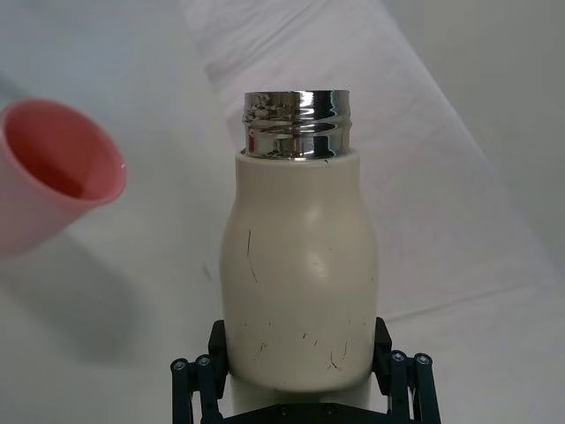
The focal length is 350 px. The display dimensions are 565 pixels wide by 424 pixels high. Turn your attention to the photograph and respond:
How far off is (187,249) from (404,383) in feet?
0.848

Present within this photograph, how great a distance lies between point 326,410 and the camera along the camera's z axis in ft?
0.406

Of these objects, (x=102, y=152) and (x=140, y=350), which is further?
(x=140, y=350)

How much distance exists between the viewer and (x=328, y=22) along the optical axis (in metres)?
0.580

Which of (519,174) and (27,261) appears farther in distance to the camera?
(519,174)

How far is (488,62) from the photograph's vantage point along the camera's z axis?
65.2 cm

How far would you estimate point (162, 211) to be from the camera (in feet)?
1.142

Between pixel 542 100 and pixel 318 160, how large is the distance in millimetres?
688

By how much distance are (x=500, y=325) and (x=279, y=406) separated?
38.9 cm

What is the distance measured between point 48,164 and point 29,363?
0.117 meters

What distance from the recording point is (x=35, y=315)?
0.208m

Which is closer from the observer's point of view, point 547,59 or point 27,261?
point 27,261

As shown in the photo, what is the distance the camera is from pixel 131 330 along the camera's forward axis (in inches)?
9.98

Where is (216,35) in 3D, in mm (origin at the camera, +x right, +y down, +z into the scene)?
(-141, -367, 697)

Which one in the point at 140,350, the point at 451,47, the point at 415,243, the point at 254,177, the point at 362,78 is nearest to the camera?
the point at 254,177

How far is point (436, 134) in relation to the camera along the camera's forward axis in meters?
0.475

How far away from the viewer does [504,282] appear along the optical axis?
414 millimetres

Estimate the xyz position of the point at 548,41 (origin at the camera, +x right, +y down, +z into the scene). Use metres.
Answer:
(0.465, -0.313, 0.612)

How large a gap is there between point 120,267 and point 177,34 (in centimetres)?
51.6

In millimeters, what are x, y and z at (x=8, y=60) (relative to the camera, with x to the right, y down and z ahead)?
(-232, -131, 287)

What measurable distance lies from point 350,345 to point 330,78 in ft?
1.686

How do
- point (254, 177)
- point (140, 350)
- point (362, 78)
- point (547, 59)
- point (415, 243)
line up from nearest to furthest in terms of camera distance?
point (254, 177)
point (140, 350)
point (415, 243)
point (362, 78)
point (547, 59)

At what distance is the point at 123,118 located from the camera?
37.3cm
